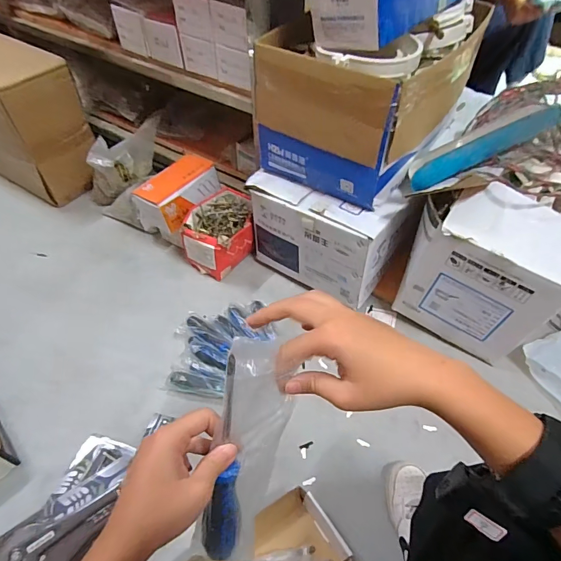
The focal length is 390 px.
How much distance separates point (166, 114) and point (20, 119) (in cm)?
35.6

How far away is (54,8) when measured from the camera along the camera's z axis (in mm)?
1022

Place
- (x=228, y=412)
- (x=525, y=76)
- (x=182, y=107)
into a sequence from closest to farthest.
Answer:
1. (x=228, y=412)
2. (x=182, y=107)
3. (x=525, y=76)

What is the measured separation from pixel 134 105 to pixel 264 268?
2.032 ft

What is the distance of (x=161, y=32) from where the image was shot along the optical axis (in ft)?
2.849

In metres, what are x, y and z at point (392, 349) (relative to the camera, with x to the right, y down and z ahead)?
(0.073, 0.046, 0.253)

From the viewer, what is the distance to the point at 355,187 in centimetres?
75.0

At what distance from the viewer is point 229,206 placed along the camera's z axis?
964 mm

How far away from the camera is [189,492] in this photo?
0.256m

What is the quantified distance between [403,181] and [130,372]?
676 millimetres

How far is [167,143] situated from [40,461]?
33.01 inches

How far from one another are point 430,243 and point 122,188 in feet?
2.720

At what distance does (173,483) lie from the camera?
255 mm

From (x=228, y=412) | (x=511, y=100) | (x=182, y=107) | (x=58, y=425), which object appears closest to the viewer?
(x=228, y=412)

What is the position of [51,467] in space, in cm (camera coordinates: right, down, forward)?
(-41.0, 33.7, 68.6)

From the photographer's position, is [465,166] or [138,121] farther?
[138,121]

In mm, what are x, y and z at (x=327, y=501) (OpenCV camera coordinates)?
(83, 386, 650)

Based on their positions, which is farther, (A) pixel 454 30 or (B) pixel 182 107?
(B) pixel 182 107

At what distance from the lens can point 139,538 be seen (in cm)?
23.0

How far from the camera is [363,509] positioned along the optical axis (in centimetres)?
63.8

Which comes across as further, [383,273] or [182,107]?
[182,107]

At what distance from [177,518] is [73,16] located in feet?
3.862

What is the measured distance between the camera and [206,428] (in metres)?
0.295
